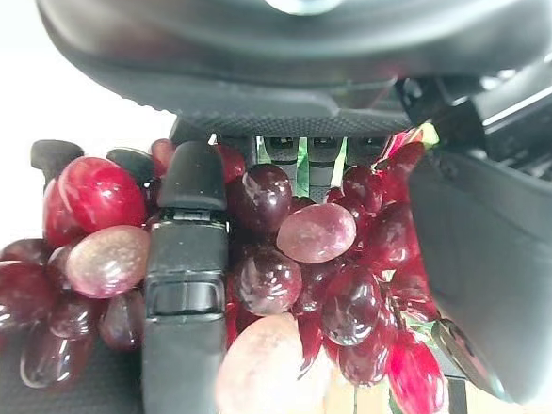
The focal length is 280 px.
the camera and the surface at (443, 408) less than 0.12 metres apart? Yes.
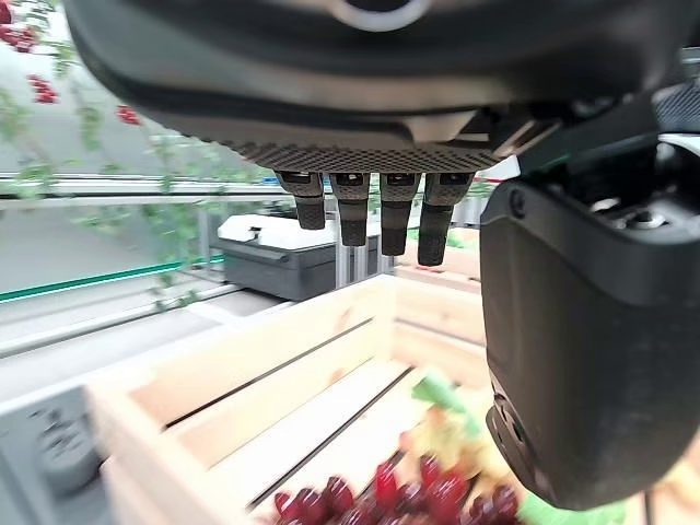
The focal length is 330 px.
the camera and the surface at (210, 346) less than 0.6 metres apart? Yes.
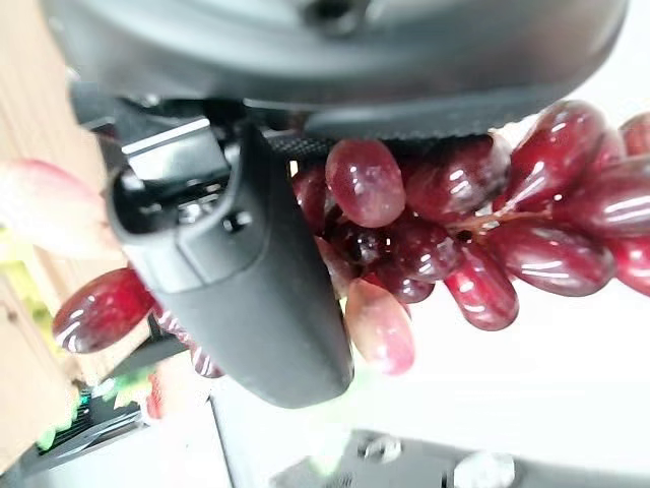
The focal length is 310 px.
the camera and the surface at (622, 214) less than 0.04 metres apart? No.
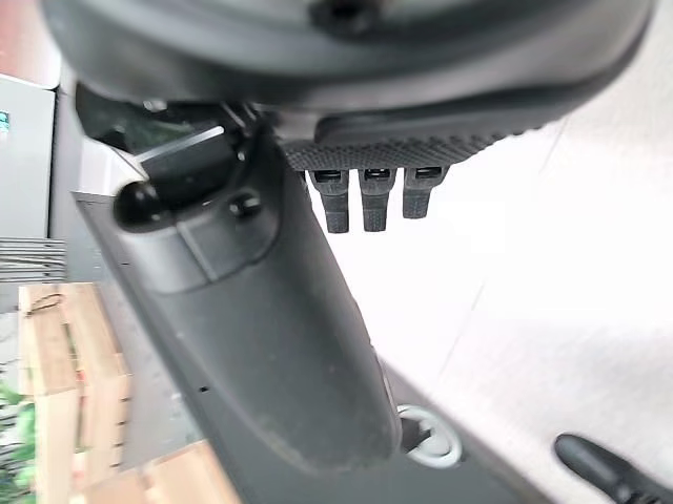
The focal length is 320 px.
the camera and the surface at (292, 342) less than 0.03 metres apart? No.
